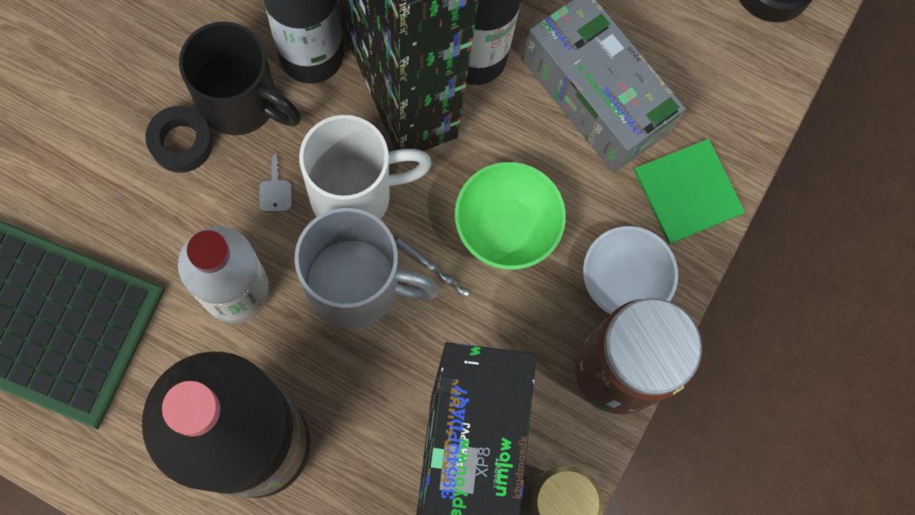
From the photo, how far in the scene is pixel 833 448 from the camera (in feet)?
5.290

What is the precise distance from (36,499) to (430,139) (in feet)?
3.020

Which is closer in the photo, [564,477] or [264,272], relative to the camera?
[564,477]

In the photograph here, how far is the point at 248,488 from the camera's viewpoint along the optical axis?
0.754 meters

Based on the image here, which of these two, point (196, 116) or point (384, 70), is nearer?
point (384, 70)

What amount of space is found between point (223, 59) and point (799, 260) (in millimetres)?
1028

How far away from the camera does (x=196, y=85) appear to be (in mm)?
973

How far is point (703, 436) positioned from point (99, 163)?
3.261ft

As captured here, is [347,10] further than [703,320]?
No

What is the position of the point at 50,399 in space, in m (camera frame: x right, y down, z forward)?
(-0.338, 0.118, 0.907)

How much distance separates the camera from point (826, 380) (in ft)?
5.367

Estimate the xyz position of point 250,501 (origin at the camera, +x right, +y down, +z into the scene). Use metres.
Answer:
(-0.172, 0.203, 0.910)

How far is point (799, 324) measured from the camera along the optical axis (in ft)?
5.427

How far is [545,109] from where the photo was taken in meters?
1.005

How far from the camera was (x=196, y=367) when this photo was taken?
0.678 metres

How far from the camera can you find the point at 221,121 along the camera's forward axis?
95.0cm

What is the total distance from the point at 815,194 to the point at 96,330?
1178mm

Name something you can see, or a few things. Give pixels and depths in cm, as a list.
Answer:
- jar (638, 356): 81.2 cm
- mug (353, 166): 97.8 cm
